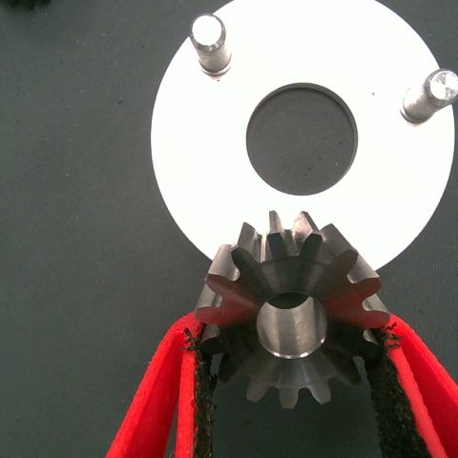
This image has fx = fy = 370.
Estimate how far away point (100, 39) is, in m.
0.173
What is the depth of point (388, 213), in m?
0.169
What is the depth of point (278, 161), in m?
0.175
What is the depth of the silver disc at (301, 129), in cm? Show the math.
True span ~ 13.8 cm
Endpoints: (153, 120), (454, 139)
Span in pixels = sqrt((454 - 153)**2 + (139 - 120)**2) = 302 px
Distance from the camera = focal length * true span / span in pixels = 370 * 13.8 / 302 = 16.9 cm
